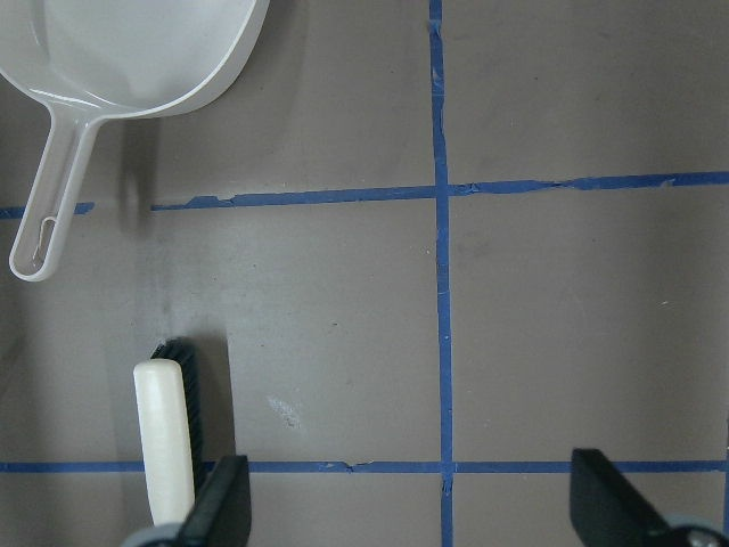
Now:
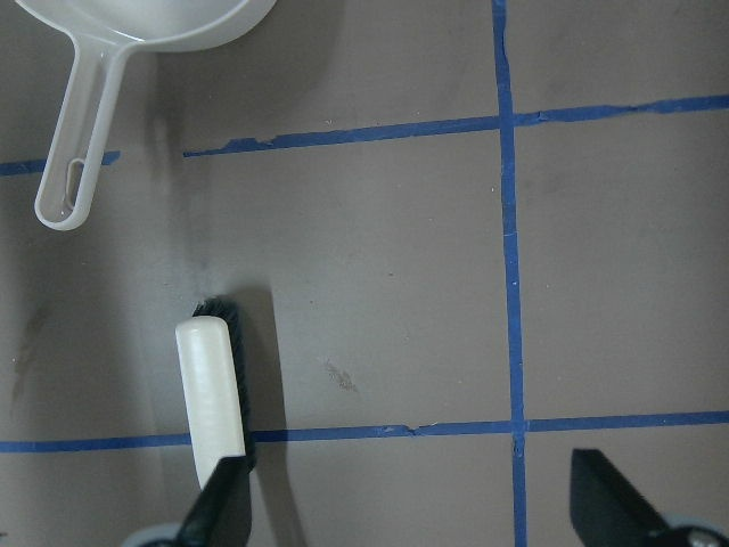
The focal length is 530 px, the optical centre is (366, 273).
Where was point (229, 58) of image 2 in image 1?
[195, 124]
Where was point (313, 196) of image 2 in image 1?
[267, 250]
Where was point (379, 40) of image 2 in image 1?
[330, 114]
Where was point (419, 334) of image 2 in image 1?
[360, 379]
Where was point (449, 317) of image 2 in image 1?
[387, 365]
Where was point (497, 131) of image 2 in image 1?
[433, 200]
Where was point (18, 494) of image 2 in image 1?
out of view
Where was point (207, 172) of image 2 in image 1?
[172, 225]
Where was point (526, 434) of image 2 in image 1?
[454, 475]
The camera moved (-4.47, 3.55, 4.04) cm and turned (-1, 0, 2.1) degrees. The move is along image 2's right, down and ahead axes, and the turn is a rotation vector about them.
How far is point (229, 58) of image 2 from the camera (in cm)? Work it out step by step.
In image 1: (195, 124)
Lens distortion: small
Corrected for the turn = (195, 124) rotated by (1, 0, -2.1) degrees = (189, 120)
Parallax in y = 120 − 58 = 62 px
Pixels from centre = 120 − 273 = -153 px
Depth = (focal length × move down − pixels from centre × move ahead) / parallax = (530 × 3.55 − (-153) × 4.04) / 62 = (1881.5 − (-618.12)) / 62 = 2499.62 / 62 = 40.3 cm
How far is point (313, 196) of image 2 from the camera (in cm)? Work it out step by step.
In image 1: (267, 250)
Lens distortion: small
Corrected for the turn = (267, 250) rotated by (1, 0, -2.1) degrees = (266, 244)
Parallax in y = 244 − 196 = 48 px
Pixels from centre = 244 − 273 = -29 px
Depth = (focal length × move down − pixels from centre × move ahead) / parallax = (530 × 3.55 − (-29) × 4.04) / 48 = (1881.5 − (-117.16)) / 48 = 1998.66 / 48 = 41.6 cm
